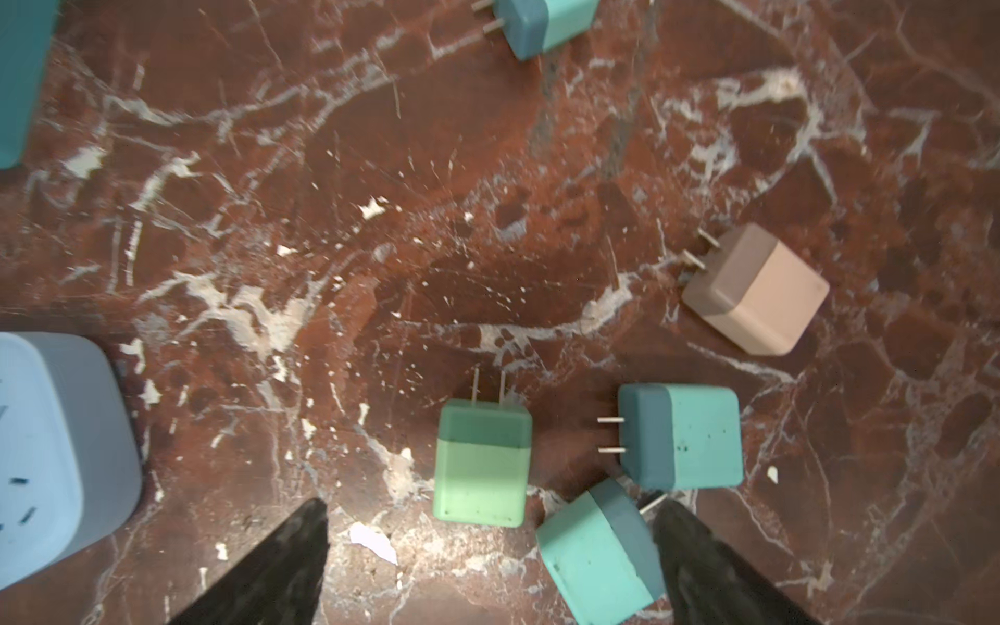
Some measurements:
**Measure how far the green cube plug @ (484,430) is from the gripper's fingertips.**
About 6.1cm

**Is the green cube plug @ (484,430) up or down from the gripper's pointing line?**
Down

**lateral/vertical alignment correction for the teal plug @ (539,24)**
2.9cm right, 12.9cm up

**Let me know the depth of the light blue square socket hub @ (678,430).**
About 15.4cm

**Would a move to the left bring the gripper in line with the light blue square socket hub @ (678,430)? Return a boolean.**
False

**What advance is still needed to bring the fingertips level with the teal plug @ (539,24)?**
About 15.6cm

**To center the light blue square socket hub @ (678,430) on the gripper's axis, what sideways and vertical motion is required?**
8.5cm right, 2.4cm down

